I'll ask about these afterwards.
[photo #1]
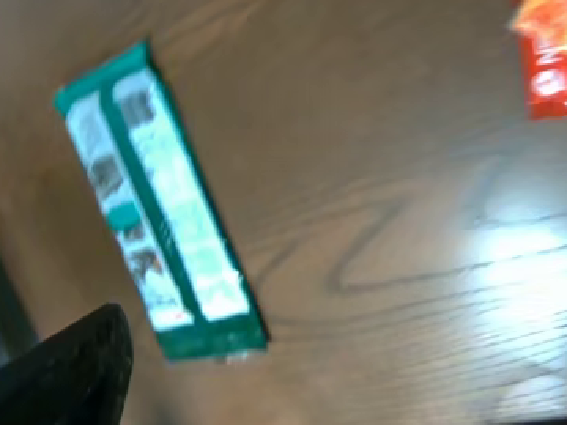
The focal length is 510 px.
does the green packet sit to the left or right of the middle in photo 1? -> Left
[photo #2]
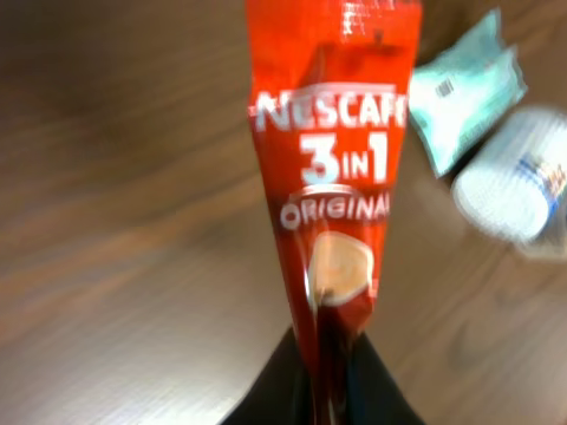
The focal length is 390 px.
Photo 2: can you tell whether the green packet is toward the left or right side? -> Right
